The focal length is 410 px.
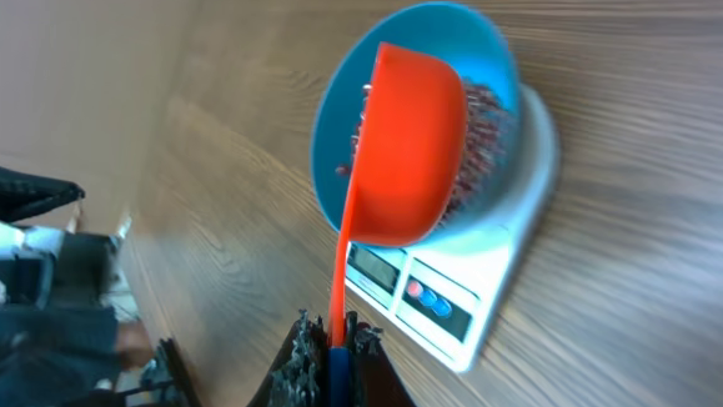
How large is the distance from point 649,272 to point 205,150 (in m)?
0.67

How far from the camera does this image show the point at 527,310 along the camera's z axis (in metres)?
0.29

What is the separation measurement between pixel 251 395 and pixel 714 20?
0.55 m

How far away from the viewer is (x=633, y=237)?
0.25 m

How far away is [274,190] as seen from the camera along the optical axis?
1.763 ft

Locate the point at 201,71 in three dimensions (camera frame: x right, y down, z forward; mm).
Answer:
(-326, -268, 803)

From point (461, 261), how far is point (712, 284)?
0.459 ft

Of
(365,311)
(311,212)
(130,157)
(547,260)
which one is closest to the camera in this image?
(547,260)

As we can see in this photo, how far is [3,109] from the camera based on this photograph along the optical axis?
0.74 m

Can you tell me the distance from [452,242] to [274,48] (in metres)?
0.45

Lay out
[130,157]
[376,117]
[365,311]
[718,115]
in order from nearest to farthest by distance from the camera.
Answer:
[376,117] < [718,115] < [365,311] < [130,157]

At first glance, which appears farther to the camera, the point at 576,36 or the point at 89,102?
the point at 89,102

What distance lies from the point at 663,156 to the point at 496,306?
0.464ft

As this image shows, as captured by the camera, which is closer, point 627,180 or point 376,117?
point 376,117

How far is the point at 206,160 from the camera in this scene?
2.317 ft

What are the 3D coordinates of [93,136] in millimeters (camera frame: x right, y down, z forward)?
(-591, -147, 858)

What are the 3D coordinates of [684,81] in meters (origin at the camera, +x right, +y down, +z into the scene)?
(0.195, -0.074, 0.249)

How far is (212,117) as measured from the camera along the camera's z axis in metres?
0.72

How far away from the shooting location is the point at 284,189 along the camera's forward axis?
0.52 metres

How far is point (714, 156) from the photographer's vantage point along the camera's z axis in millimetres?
234

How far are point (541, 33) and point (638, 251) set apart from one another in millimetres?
177

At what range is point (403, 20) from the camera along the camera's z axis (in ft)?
0.92

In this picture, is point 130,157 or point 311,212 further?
point 130,157
